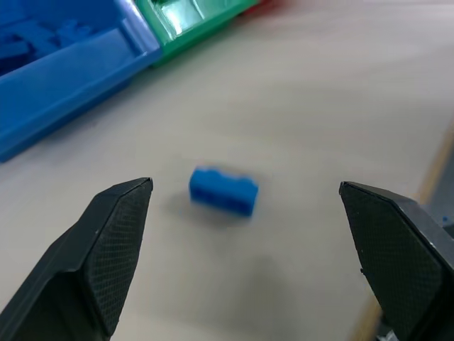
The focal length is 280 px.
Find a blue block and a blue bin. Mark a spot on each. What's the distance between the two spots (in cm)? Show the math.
Blue block: at (228, 192), depth: about 13.5 cm
Blue bin: at (72, 52), depth: about 15.6 cm
Offset across the image: about 11.6 cm
Depth offset = 15.6 - 13.5 = 2.1 cm
Straight-line distance = sqrt(offset across the image^2 + depth offset^2) = sqrt(11.6^2 + 2.1^2) = 11.8 cm
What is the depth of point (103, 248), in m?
0.062
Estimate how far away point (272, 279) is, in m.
0.114
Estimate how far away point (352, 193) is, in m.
0.092
